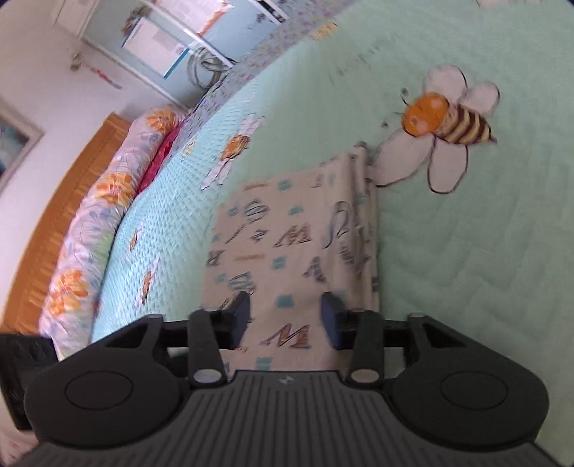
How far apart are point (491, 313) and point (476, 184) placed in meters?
0.080

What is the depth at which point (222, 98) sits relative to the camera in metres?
0.948

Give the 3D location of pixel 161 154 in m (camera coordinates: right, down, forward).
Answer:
(-0.716, -0.450, 1.343)

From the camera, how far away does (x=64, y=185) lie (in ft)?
3.944

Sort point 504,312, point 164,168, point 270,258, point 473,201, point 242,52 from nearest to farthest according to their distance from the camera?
point 504,312
point 473,201
point 270,258
point 164,168
point 242,52

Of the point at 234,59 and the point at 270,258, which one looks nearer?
the point at 270,258

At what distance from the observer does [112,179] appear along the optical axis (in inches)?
42.78

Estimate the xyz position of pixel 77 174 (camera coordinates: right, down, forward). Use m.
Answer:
(-1.348, -0.384, 1.286)

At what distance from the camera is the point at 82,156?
1339 millimetres

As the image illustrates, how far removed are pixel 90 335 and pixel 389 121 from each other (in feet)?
3.635

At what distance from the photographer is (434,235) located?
0.143 meters

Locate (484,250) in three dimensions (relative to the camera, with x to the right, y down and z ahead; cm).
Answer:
(10.6, 0.9, 11.6)

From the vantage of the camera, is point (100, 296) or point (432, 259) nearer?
point (432, 259)

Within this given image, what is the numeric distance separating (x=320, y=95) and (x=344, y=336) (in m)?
0.352

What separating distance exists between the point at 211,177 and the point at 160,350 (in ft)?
1.534

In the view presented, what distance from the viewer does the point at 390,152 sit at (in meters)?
0.199

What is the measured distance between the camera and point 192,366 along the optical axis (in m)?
0.058

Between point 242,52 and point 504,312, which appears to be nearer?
point 504,312

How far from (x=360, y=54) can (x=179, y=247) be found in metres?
0.438

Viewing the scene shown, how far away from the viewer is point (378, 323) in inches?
3.29

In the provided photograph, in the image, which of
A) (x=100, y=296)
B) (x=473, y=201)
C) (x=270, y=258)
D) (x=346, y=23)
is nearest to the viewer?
(x=473, y=201)

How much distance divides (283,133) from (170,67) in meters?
2.465

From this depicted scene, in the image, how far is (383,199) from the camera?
18.4 cm
